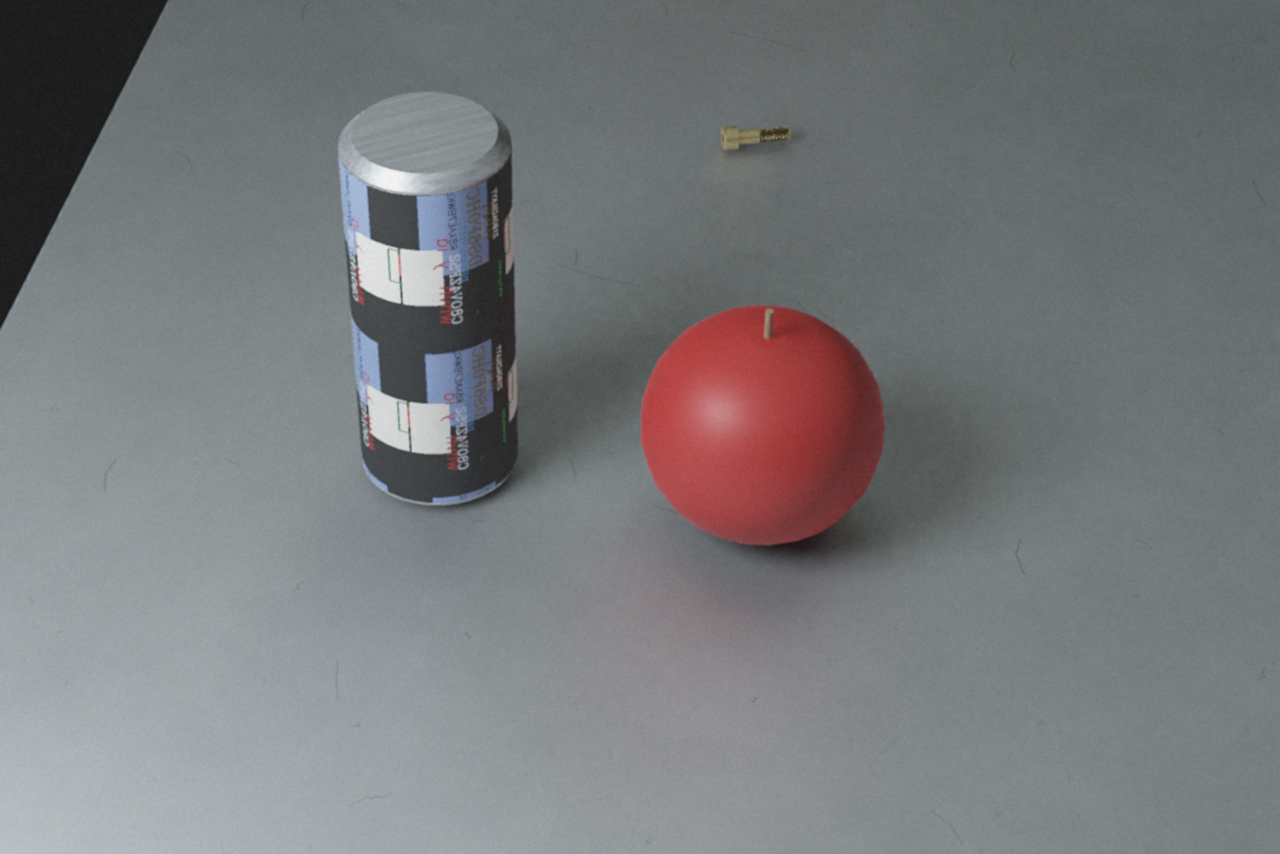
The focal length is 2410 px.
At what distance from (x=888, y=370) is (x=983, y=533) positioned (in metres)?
0.089

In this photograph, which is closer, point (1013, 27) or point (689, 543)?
point (689, 543)

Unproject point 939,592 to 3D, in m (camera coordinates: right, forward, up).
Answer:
(0.097, 0.778, -0.053)

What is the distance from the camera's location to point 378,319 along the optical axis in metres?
0.755

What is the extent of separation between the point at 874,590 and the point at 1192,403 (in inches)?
6.07

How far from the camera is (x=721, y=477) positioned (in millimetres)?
751

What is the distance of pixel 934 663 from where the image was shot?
29.69 inches

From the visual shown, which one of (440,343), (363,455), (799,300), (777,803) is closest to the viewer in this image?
(777,803)

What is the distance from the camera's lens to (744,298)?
35.26 inches

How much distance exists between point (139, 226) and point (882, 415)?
31.7 centimetres

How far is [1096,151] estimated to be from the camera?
974 millimetres

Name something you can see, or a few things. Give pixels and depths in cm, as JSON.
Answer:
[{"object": "can", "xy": [432, 295], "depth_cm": 74.3}]

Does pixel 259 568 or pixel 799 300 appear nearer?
pixel 259 568

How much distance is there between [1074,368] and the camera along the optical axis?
86.7 centimetres

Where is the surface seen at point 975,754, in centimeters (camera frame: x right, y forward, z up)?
(10.1, 72.5, -9.9)

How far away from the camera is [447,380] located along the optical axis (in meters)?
0.766

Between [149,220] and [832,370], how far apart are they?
0.308 metres

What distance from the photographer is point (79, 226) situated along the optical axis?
0.923 m
